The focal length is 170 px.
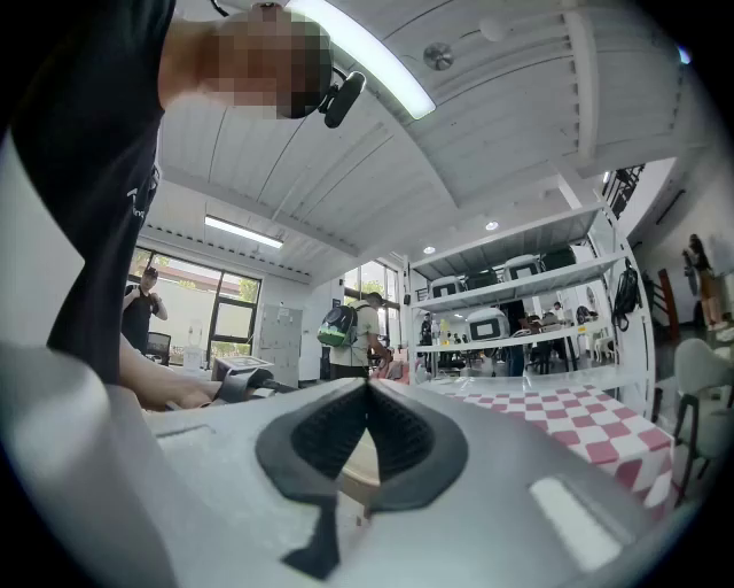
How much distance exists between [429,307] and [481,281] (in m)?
0.623

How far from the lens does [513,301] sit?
5.624 feet

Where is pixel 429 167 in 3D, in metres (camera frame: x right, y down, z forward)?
(0.751, -1.547, 1.806)

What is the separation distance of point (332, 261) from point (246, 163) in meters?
2.815

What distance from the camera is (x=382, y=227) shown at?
10.277ft

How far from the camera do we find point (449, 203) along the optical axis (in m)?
2.341

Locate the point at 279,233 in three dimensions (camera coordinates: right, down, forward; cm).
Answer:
(-179.2, -117.6, 315.6)

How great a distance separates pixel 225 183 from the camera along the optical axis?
1.881m

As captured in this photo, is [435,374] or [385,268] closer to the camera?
[435,374]

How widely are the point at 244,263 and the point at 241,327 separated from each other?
159.4cm

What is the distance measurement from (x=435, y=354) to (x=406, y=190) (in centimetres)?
234.5

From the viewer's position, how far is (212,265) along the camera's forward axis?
10.902 feet

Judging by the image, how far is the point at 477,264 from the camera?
193.3 centimetres

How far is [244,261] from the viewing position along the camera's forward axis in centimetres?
378.2

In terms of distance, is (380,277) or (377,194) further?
(380,277)

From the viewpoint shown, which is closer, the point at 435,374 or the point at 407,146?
the point at 407,146

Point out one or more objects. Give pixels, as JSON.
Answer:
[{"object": "beige container", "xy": [358, 462]}]

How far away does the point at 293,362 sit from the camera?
12.587 ft
